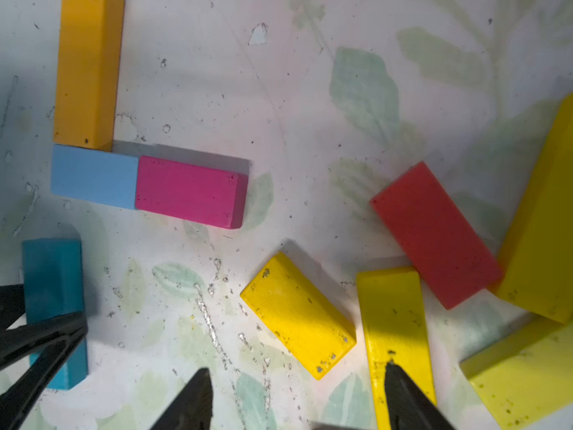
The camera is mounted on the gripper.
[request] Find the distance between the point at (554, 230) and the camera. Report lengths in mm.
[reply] approximately 118 millimetres
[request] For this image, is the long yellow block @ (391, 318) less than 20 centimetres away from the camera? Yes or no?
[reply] yes
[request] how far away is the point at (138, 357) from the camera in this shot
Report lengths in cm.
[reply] approximately 18.7 centimetres
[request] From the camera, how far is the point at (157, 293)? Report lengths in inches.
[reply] approximately 7.1 inches
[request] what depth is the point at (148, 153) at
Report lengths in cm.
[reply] approximately 17.5 centimetres
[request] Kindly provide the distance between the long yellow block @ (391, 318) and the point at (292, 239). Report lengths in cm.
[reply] approximately 6.2 centimetres
